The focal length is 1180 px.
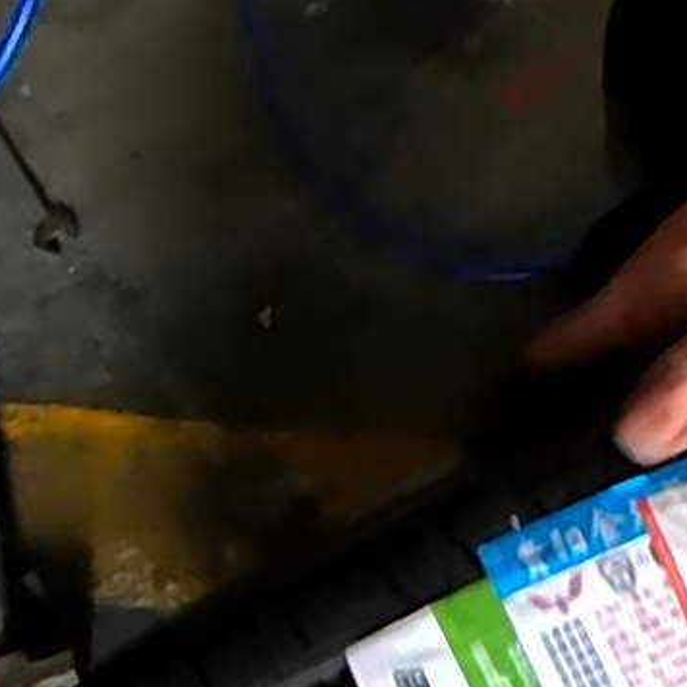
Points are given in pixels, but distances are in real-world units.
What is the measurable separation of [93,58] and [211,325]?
271mm

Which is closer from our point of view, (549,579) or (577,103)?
(549,579)

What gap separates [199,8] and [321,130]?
165 mm

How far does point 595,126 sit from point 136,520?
19.05 inches

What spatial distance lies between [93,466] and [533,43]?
1.710 ft

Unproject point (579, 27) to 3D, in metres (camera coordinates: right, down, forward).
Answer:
(0.206, -0.275, 1.038)

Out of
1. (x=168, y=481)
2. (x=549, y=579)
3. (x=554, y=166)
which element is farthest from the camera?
(x=554, y=166)

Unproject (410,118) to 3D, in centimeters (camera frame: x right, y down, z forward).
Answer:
(5.7, -19.0, 101.1)

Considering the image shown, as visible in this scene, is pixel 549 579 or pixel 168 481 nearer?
pixel 549 579

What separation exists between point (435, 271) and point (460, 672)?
0.655 meters

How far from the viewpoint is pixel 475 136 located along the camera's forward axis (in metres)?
0.992

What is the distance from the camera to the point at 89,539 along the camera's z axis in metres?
0.870

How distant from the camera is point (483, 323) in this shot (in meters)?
0.935

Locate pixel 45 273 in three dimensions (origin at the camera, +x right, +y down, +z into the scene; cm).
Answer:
(-23.3, -5.5, 93.4)

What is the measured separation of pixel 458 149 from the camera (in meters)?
0.987

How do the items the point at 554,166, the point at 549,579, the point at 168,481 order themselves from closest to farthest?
the point at 549,579, the point at 168,481, the point at 554,166

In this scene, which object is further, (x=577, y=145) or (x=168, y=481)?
(x=577, y=145)

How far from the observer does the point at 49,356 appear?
91.2 cm

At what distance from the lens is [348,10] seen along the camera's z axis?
106.2cm

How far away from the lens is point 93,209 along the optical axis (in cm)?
96.5

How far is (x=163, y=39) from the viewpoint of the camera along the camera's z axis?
1.042 m

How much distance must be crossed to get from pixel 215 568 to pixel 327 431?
0.135 metres

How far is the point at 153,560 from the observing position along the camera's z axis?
85.1 centimetres
